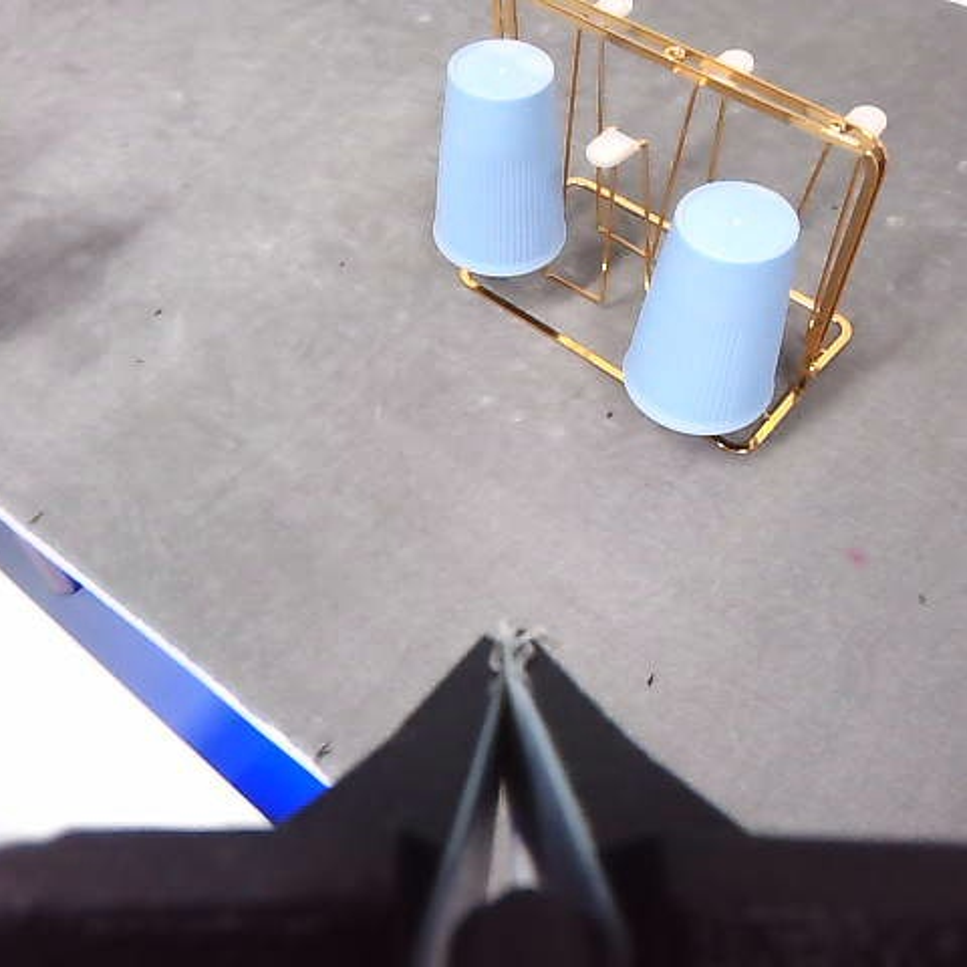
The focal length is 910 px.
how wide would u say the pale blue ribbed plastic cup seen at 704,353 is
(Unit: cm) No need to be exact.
Looks like 7 centimeters.
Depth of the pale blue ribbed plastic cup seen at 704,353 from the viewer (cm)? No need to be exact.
Roughly 44 centimeters.
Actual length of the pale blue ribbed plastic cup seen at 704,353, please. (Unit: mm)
Around 125 millimeters, longest side.
